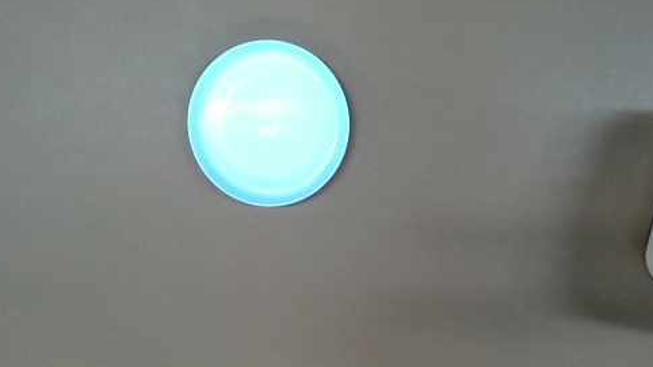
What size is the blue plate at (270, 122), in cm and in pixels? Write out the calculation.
Actual span ≈ 18.6 cm
Edge pixels: (268, 39), (268, 206)
Apparent span = 206 − 39 = 167 px
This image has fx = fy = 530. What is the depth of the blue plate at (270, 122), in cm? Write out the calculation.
Distance from the camera = focal length × actual span ÷ apparent span = 530 × 18.6 ÷ 167 = 59.0 cm
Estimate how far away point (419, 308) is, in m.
0.653
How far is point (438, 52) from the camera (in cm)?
59.4
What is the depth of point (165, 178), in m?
0.629
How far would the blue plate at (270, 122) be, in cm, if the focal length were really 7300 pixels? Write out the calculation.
Distance from the camera = focal length × actual span ÷ apparent span = 7300 × 18.6 ÷ 167 = 813.1 cm
